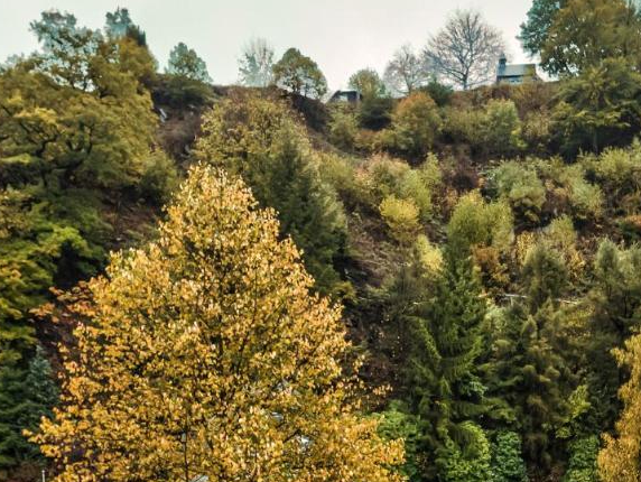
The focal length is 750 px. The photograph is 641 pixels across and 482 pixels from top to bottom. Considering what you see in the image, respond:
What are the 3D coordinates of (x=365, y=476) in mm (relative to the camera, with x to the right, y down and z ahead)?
(360, 1847, 5747)

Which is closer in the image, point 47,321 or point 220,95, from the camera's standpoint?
point 47,321

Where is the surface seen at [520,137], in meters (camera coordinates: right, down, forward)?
(6.69, -3.43, 24.73)

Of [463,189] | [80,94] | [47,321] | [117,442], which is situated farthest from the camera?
[463,189]

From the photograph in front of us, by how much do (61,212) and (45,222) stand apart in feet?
2.52

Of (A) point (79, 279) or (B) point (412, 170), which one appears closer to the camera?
(A) point (79, 279)

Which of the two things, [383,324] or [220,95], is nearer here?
[383,324]

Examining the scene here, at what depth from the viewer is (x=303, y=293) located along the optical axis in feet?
20.4

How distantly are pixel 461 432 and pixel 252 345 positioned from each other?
10222mm

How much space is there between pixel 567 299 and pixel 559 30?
1370cm

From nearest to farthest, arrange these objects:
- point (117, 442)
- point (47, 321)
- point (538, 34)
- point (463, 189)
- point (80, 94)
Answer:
1. point (117, 442)
2. point (47, 321)
3. point (80, 94)
4. point (463, 189)
5. point (538, 34)

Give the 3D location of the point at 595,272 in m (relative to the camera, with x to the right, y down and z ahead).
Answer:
(6.40, 0.74, 16.86)

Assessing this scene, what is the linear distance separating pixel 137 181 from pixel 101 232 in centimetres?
256

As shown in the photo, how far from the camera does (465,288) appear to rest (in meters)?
16.4

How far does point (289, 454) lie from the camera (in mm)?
5894

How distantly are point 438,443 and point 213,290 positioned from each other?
1030cm

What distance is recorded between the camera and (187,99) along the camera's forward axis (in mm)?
26586

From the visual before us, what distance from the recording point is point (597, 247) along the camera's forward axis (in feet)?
63.9

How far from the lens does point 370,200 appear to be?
888 inches

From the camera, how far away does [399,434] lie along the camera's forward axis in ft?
48.8

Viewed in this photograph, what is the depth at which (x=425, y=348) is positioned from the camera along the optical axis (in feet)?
52.5

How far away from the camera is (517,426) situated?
15343mm

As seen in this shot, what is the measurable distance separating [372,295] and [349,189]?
5.20 metres
